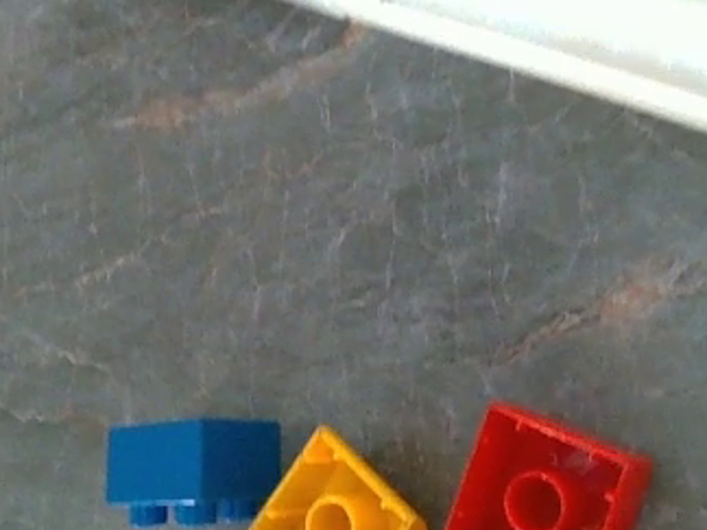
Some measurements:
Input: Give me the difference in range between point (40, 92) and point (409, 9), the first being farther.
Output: 12 cm.
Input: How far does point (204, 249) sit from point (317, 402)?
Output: 6 cm.
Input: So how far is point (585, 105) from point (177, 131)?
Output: 14 cm.
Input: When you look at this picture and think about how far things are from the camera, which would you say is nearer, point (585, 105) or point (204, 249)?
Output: Point (585, 105).
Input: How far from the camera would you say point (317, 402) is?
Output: 23 cm.
